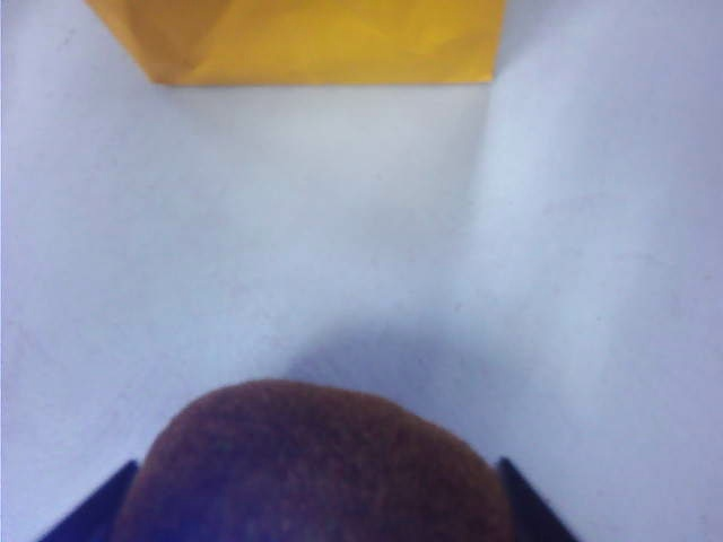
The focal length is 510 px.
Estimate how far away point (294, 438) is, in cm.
7.8
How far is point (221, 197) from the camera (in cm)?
14.0
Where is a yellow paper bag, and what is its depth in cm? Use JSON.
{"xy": [186, 42], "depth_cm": 12.3}
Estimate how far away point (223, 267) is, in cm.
13.6
